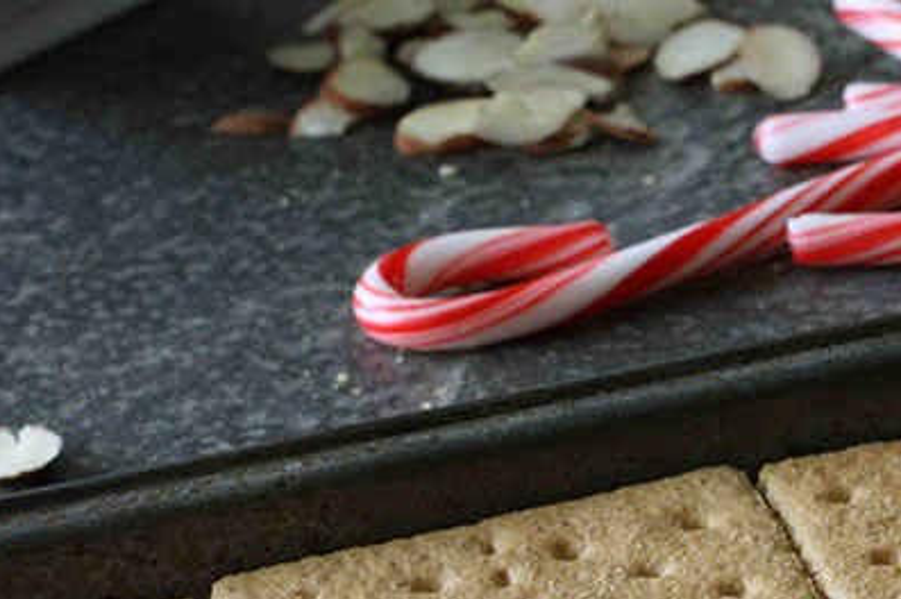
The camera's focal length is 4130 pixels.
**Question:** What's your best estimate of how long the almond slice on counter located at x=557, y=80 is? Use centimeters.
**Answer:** Estimated 2.0 cm.

